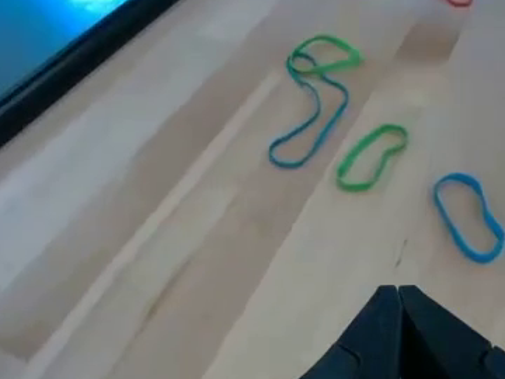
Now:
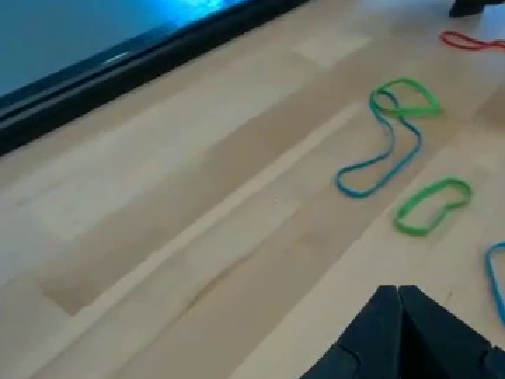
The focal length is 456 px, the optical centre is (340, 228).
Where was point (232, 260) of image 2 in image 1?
[180, 262]
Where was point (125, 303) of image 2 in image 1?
[81, 333]
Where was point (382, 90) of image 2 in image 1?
[297, 53]
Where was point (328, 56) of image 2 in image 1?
[236, 31]
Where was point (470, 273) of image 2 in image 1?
[421, 214]
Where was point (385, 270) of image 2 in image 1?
[337, 232]
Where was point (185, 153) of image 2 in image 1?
[109, 167]
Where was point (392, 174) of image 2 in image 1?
[324, 136]
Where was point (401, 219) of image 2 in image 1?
[342, 178]
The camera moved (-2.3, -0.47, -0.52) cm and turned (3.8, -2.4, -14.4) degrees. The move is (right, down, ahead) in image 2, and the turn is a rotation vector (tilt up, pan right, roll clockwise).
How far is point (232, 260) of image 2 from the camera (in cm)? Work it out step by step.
Match in image 1: (180, 262)
Lens distortion: small
Corrected for the turn = (180, 262) rotated by (-3.8, 2.4, 14.4) degrees = (193, 253)
Disparity in x = 193 − 232 = -39 px
Pixels from centre = 193 − 340 = -147 px
Depth = (focal length × move right − pixels from centre × move ahead) ÷ disparity = (456 × (-2.3) − (-147) × (-0.52)) ÷ (-39) = (-1048.8 − 76.44) ÷ (-39) = -1125.24 ÷ (-39) = 28.9 cm
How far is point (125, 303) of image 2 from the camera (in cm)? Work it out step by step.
Match in image 1: (81, 333)
Lens distortion: small
Corrected for the turn = (81, 333) rotated by (-3.8, 2.4, 14.4) degrees = (81, 297)
Disparity in x = 81 − 125 = -44 px
Pixels from centre = 81 − 340 = -259 px
Depth = (focal length × move right − pixels from centre × move ahead) ÷ disparity = (456 × (-2.3) − (-259) × (-0.52)) ÷ (-44) = (-1048.8 − 134.68) ÷ (-44) = -1183.48 ÷ (-44) = 26.9 cm
